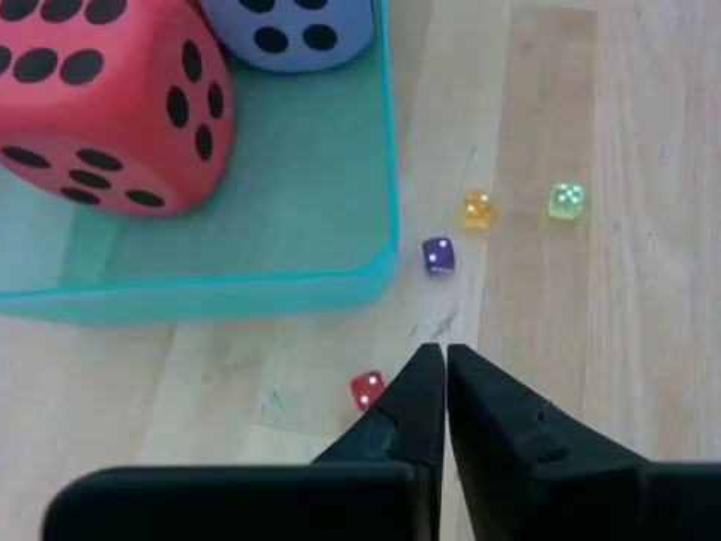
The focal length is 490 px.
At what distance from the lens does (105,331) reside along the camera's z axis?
0.24 meters

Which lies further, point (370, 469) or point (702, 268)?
point (702, 268)

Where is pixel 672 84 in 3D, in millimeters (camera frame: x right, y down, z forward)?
(163, -97, 241)

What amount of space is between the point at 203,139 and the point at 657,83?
230 millimetres

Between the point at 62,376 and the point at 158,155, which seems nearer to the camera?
the point at 158,155

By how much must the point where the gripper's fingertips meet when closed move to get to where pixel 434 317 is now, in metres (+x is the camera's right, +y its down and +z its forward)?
(0.015, 0.001, 0.107)

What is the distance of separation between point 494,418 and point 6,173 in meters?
0.31

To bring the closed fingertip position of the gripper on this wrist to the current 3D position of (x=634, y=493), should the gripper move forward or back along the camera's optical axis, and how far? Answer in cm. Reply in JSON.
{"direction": "back", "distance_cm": 7.4}

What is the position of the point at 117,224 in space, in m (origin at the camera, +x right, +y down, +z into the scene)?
(-0.123, -0.023, 0.257)

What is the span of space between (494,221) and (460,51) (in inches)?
4.18

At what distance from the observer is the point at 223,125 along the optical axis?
0.25 meters

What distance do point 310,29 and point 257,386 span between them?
17.1 centimetres

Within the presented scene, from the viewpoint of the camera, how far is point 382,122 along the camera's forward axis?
255mm

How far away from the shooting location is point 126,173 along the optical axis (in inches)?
8.22

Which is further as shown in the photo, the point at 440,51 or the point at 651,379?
the point at 440,51

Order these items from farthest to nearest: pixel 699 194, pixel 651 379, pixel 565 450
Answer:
pixel 699 194, pixel 651 379, pixel 565 450

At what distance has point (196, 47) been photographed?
0.717 feet

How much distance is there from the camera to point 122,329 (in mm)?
235

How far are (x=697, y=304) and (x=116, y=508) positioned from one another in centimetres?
23.2

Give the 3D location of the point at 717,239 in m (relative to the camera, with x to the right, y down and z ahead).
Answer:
(0.163, -0.014, 0.209)

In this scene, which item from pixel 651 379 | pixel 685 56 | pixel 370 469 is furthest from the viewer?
pixel 685 56

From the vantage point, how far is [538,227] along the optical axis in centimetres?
22.4

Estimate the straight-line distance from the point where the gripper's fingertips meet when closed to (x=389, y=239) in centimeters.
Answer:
11.5

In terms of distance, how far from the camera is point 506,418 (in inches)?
2.69

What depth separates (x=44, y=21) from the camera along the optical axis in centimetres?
19.3

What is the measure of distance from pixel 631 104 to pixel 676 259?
0.09 m

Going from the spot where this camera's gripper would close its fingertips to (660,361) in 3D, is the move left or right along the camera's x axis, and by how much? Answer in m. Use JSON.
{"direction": "right", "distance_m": 0.108}
